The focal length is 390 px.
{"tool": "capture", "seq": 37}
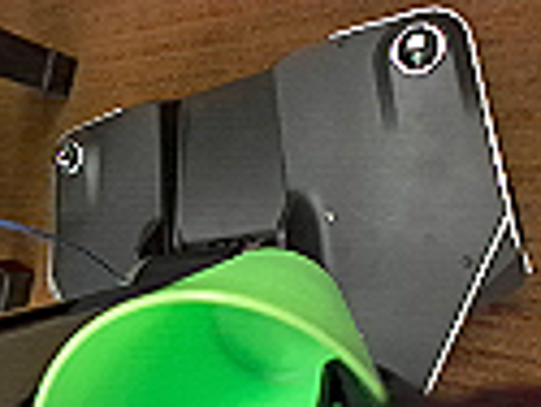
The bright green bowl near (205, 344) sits 7 inches from the camera.
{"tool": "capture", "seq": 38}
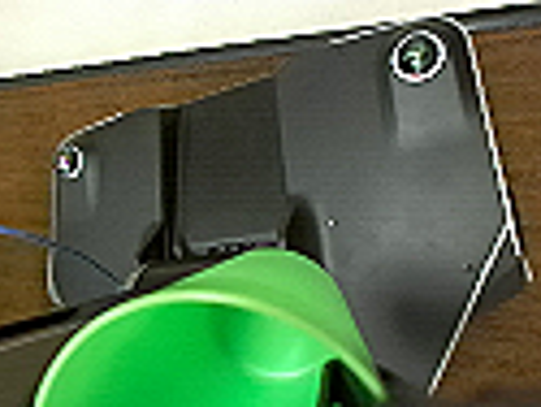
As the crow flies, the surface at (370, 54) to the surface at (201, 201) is 12 inches.
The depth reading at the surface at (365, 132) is 17 inches.
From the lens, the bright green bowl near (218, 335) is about 7 inches away.
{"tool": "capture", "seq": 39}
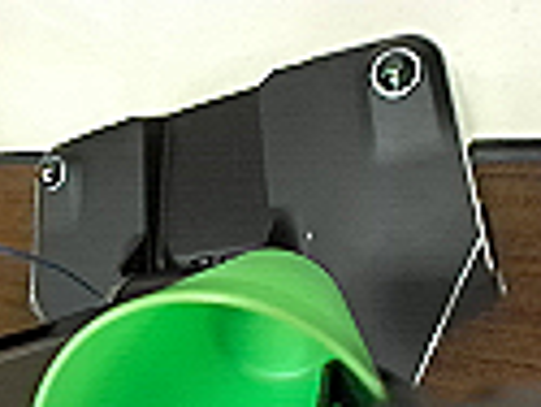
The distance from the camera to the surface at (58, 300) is 25 inches.
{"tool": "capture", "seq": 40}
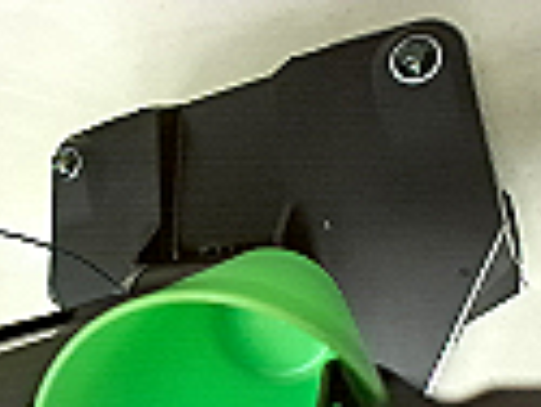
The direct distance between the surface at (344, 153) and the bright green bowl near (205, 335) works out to 12 inches.
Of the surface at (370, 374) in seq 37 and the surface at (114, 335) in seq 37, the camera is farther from the surface at (114, 335) in seq 37.
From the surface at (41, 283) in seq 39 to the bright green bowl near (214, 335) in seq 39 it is 24 inches.
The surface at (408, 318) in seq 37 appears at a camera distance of 15 inches.
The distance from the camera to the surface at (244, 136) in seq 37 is 22 inches.
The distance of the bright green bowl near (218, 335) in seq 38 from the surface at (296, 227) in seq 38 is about 12 inches.
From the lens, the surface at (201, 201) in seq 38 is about 23 inches away.
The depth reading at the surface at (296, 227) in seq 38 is 18 inches.
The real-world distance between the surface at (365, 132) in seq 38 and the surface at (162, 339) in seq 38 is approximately 14 inches.
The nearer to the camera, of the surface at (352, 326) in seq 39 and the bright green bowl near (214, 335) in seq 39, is the surface at (352, 326) in seq 39.
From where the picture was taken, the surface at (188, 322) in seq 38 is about 6 inches away.
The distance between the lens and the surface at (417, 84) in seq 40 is 16 inches.
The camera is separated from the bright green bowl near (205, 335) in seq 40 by 7 inches.
